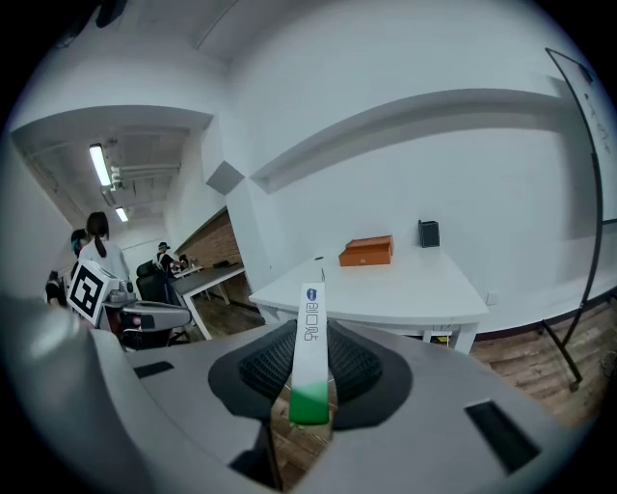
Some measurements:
camera to the spot at pixel (315, 225) distance pls
Answer in cm. 93.7
Need to know the nearer one: the spot at pixel (227, 234) or the spot at pixel (244, 249). spot at pixel (244, 249)
How much further from the camera does the spot at pixel (240, 233) appear to be than the spot at pixel (261, 292) in cm? 52.3
Report the depth value at the spot at pixel (300, 168). Answer in cm. 86.0
Distance of the spot at pixel (441, 303) from the lens in cm? 24.7
Give an estimate of the distance between the spot at pixel (240, 233) and the spot at pixel (441, 303). Answer in cm. 122.4
